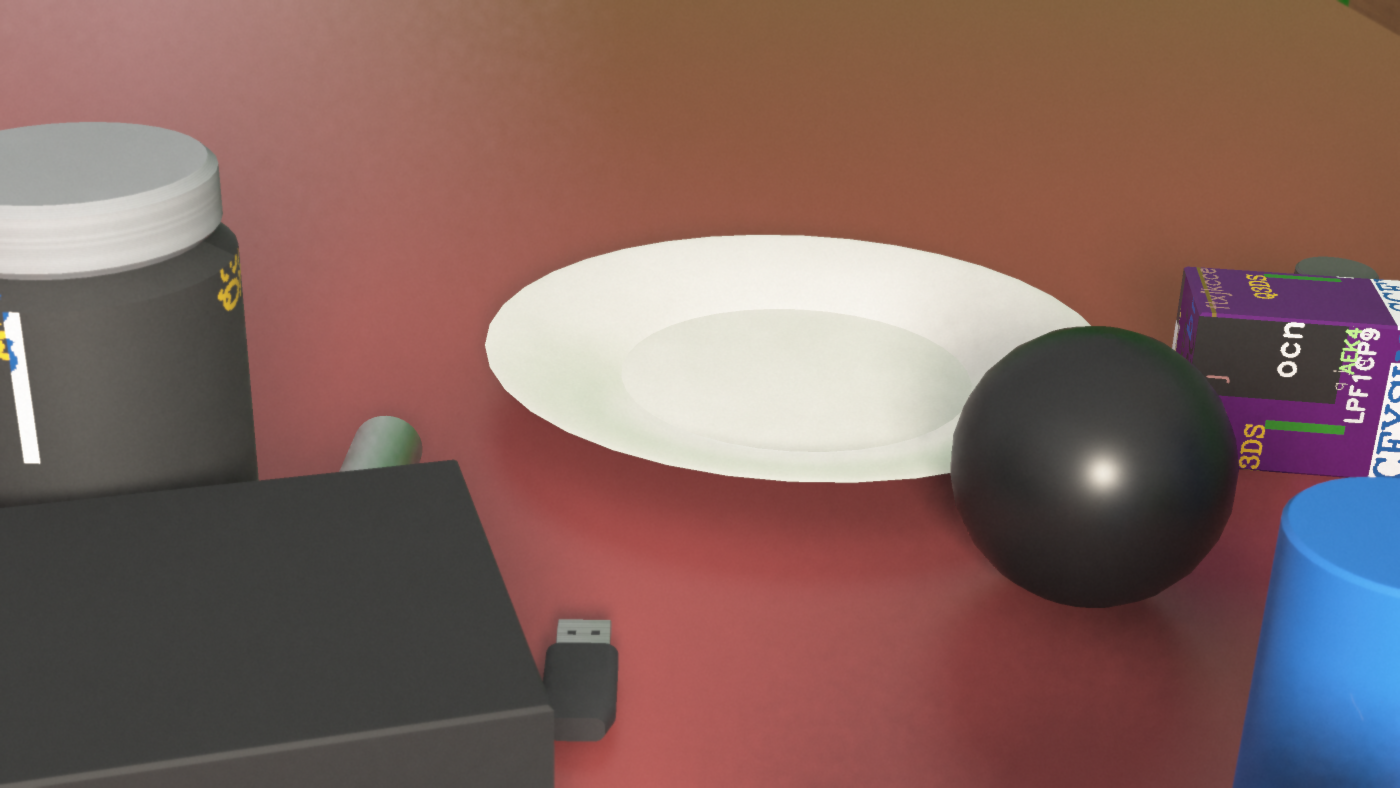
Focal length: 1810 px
Out of the ball at (1094, 466) and the plate at (766, 353), closest to the camera is the ball.
Between the plug at (582, 680) and pixel (1244, 499), the one that lies farther from the camera is pixel (1244, 499).
Pixel (806, 463) lies at roughly 18.4 inches from the camera.
The distance separating the plug at (582, 680) and the plate at (766, 353) is roughly 7.6 inches.
The ball at (1094, 466) lies at a distance from pixel (1244, 499) of about 4.3 inches.
The camera sees pixel (431, 125) at a depth of 30.8 inches.
